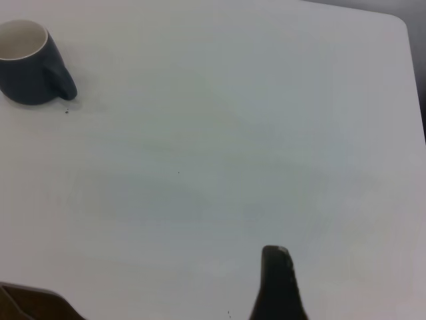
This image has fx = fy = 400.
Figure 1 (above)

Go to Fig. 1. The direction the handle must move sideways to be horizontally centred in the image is right.
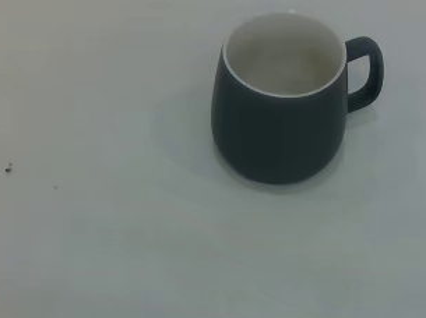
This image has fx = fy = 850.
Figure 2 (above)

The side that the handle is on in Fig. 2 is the right.
